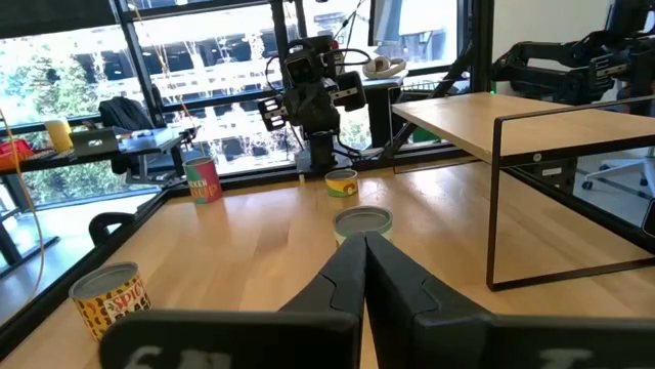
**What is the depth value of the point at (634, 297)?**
31.7 cm.

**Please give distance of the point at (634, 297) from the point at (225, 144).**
340.4 cm.

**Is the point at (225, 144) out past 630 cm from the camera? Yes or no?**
No.

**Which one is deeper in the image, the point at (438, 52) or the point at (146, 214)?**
The point at (438, 52).

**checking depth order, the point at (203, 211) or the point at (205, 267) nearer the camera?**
The point at (205, 267).

